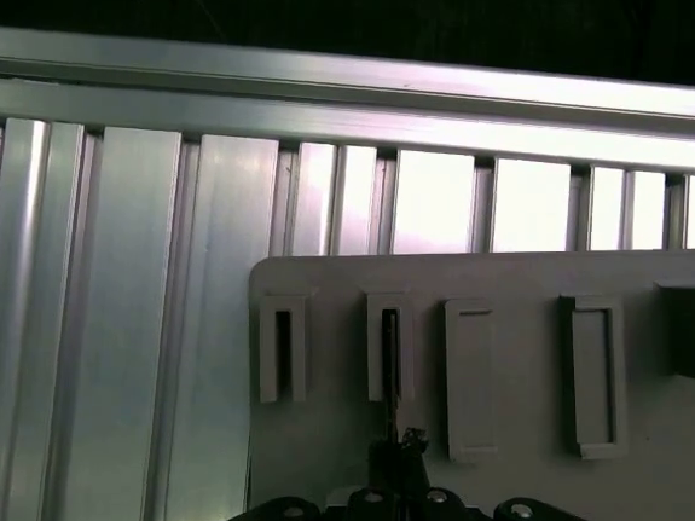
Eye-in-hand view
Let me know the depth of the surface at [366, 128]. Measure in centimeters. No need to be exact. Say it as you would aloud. nineteen centimetres
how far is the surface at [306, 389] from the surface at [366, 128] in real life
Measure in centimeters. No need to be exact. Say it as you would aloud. eleven centimetres
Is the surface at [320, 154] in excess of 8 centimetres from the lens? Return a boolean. true
